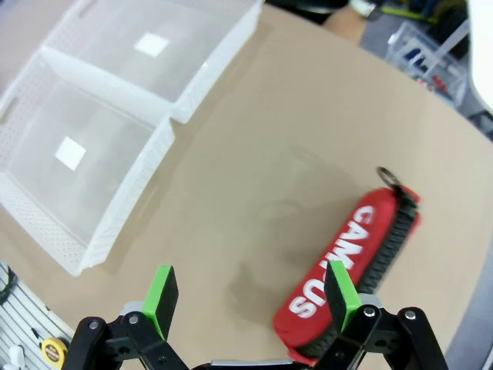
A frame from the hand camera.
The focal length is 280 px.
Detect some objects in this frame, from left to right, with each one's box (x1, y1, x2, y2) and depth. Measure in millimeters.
- clear plastic bin: [0, 54, 174, 275]; 353 mm
- yellow tape measure: [42, 338, 68, 368]; 388 mm
- white plastic basket: [45, 0, 263, 123]; 384 mm
- clear plastic bin: [385, 22, 468, 107]; 1329 mm

